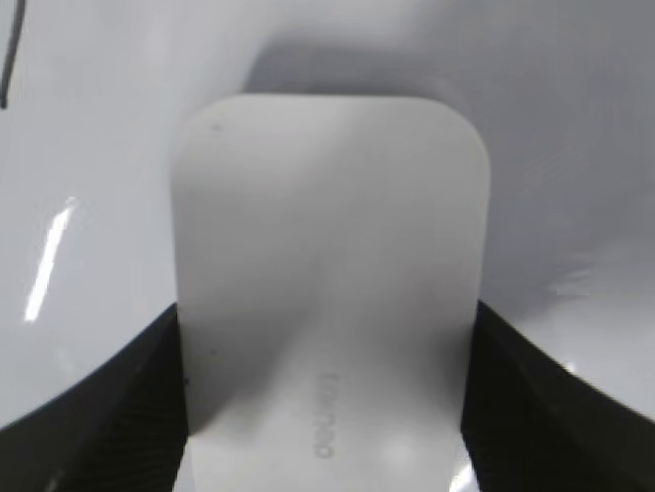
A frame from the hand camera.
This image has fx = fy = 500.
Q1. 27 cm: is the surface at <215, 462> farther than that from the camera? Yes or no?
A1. no

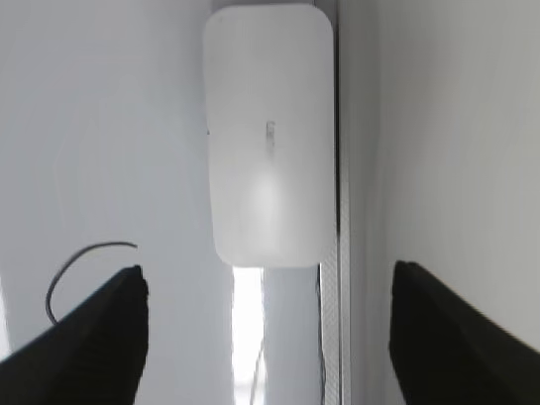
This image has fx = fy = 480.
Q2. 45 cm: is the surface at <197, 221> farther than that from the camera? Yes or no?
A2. no

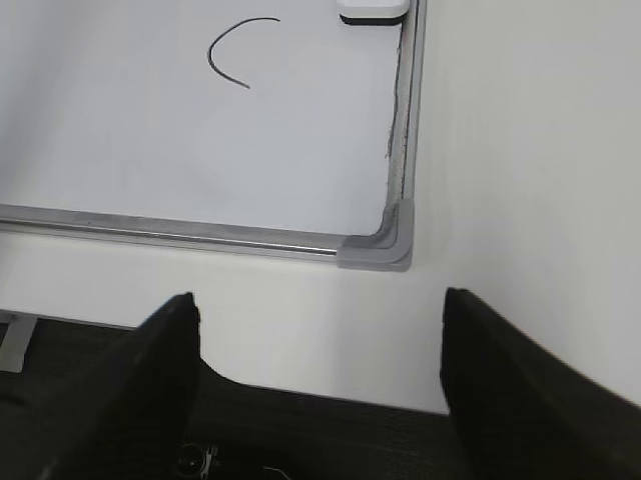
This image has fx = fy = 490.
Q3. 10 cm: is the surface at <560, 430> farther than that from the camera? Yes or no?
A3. no

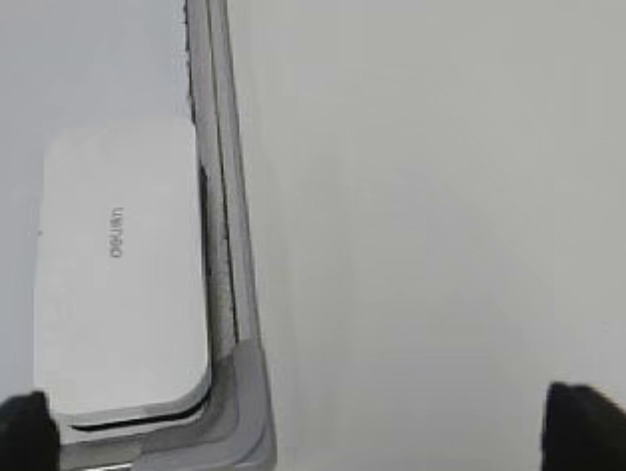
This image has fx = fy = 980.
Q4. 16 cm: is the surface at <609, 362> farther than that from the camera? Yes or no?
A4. yes

